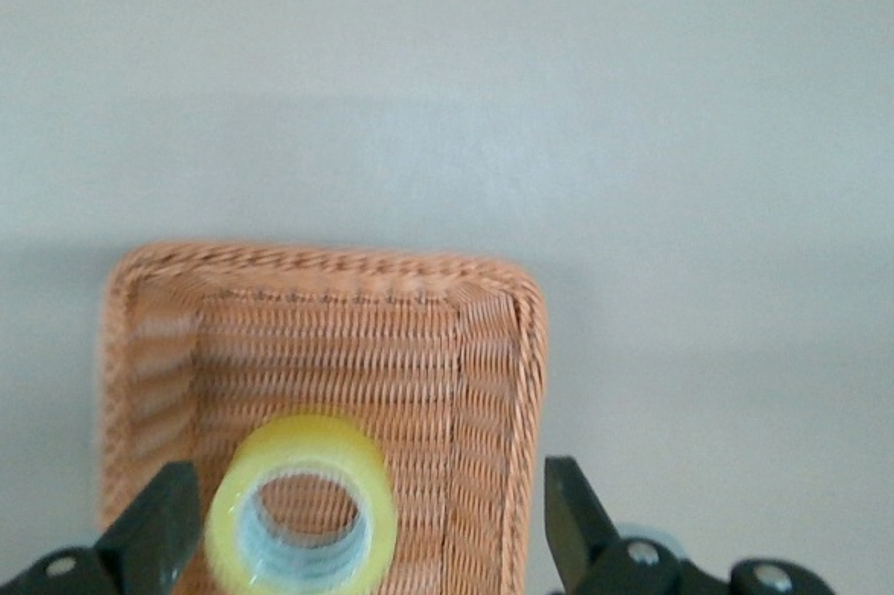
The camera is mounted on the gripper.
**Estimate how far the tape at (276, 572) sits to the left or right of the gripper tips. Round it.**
left by 0.07 meters

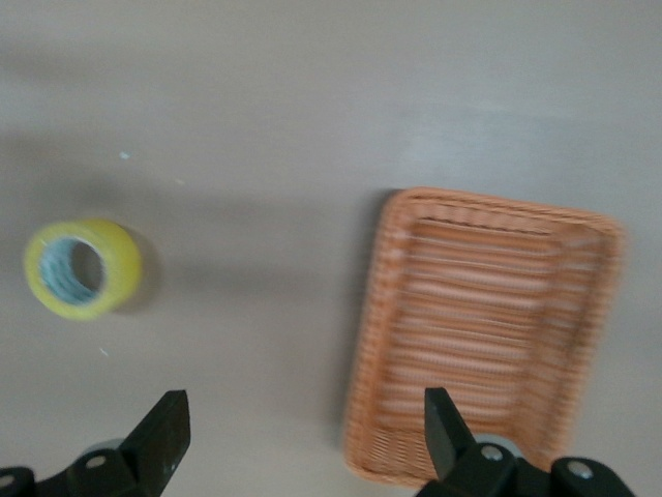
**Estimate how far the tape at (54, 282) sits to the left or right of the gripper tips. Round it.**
left by 0.31 meters

